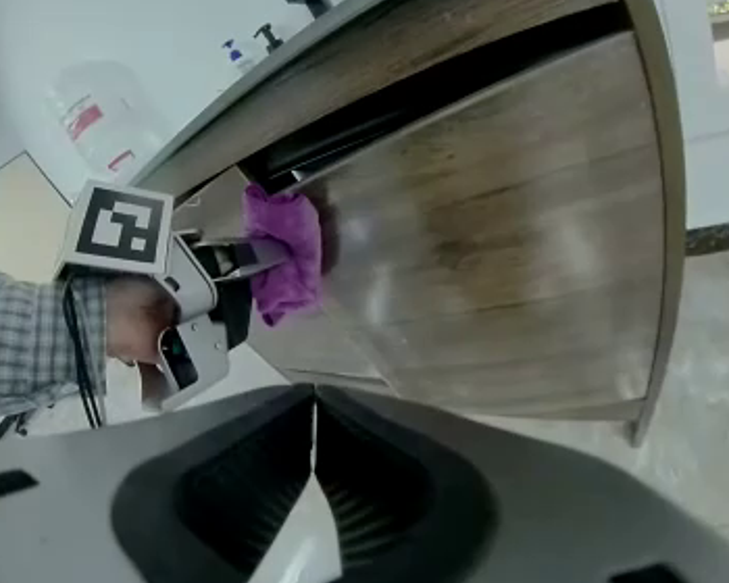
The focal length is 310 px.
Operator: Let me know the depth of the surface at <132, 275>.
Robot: Approximately 18.6 centimeters.
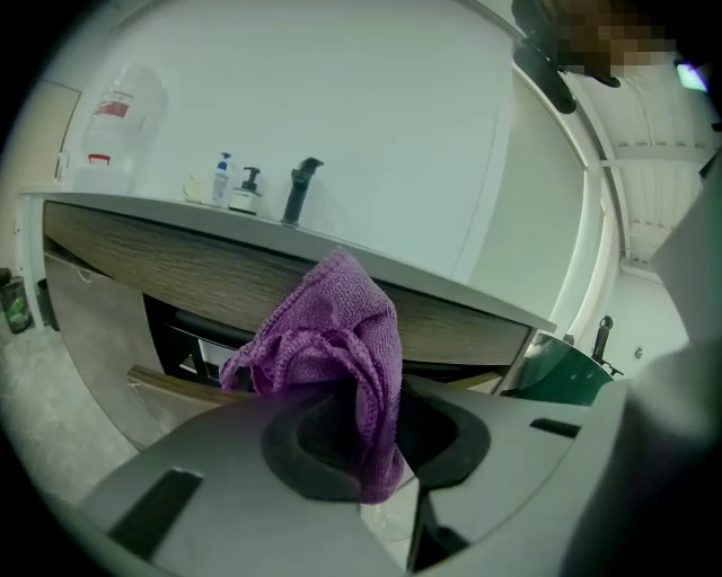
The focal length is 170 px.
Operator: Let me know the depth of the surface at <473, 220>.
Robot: Approximately 59.6 centimeters.
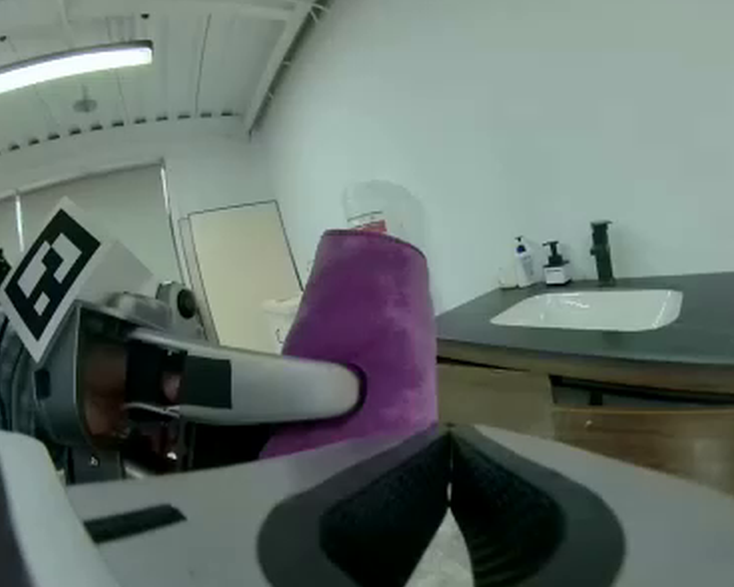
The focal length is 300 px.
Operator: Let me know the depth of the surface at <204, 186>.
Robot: Approximately 311.2 centimeters.
